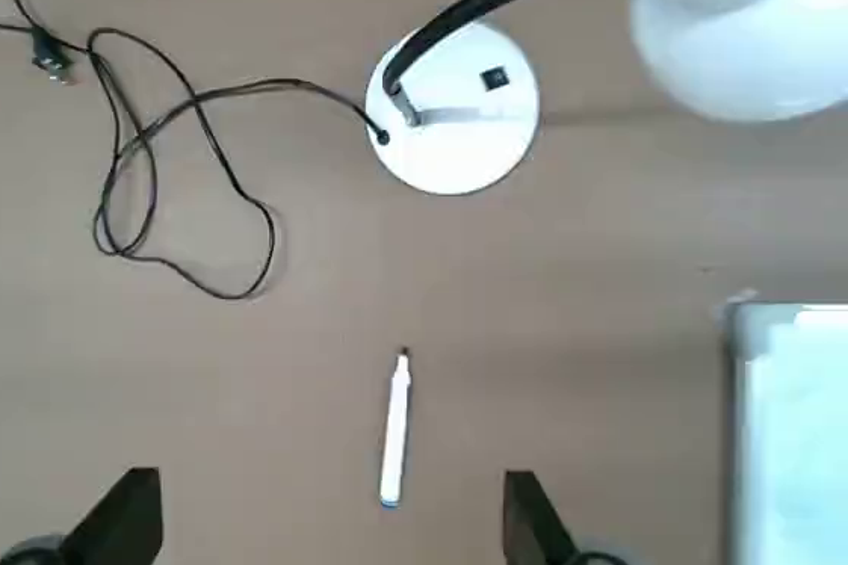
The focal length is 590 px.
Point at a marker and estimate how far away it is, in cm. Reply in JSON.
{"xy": [395, 428], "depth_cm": 49.8}
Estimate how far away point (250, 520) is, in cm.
52.2
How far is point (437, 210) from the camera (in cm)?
49.1
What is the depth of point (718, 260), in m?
0.47
